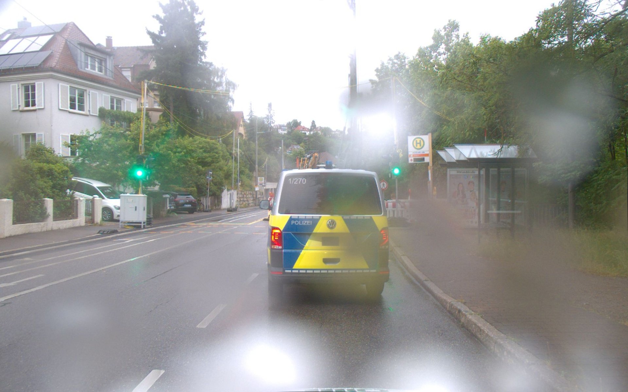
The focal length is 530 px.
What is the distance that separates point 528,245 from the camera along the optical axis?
11769 mm

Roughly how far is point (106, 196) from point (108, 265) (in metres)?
16.0

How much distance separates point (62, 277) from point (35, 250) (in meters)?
5.22

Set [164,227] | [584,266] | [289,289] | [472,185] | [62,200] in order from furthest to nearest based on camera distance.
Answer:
[164,227], [62,200], [472,185], [584,266], [289,289]

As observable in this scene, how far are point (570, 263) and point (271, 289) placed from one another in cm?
625

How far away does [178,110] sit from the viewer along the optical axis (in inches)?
2012

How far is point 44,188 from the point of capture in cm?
1926

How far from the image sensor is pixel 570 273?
972 cm

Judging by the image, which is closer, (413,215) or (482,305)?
(482,305)

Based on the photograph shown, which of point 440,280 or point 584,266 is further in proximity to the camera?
point 584,266

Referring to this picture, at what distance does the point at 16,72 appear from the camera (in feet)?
111

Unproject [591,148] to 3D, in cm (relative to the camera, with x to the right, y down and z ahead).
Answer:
(955, -148, 1850)

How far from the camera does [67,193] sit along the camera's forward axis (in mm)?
21144

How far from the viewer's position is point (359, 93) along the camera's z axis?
57417 millimetres

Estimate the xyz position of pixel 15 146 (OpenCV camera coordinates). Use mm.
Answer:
(-19397, -2799, 33774)

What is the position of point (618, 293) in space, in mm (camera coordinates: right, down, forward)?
(4412, 1413, 7796)

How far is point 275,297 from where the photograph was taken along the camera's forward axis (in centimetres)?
757

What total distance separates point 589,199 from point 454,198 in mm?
4298

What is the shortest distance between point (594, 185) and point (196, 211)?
1016 inches

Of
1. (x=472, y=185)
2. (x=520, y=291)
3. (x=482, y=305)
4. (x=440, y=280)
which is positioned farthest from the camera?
(x=472, y=185)

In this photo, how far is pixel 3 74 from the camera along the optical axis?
33896 millimetres

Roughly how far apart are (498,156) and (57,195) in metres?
16.0
